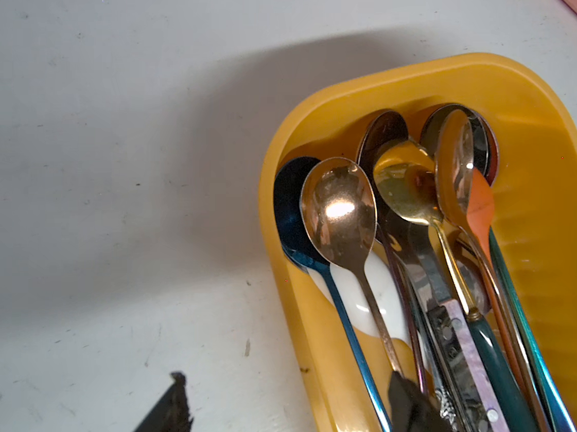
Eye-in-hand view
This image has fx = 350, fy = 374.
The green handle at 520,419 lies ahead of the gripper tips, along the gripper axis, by 0.054m.
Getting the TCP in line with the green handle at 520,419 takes 0.124m right and 0.095m down.
